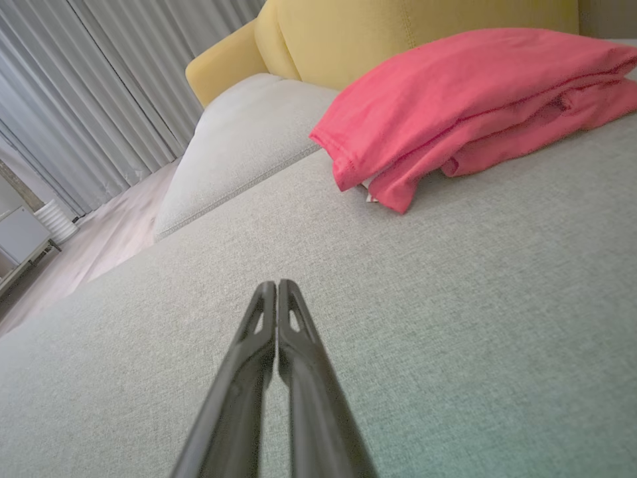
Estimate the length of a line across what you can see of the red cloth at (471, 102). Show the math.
Physical span ≈ 20.3 cm
Edges: (334, 162), (610, 42)
Apparent span = √((610 − 334)² + (162 − 42)²) = 301 px
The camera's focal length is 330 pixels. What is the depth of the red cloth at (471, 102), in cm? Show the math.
Depth = focal length × physical span ÷ apparent span = 330 × 20.3 ÷ 301 = 22.3 cm
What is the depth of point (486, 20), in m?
0.480
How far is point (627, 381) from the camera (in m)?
0.120
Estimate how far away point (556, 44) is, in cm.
23.1
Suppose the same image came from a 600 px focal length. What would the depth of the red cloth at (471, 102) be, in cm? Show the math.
Depth = focal length × physical span ÷ apparent span = 600 × 20.3 ÷ 301 = 40.5 cm
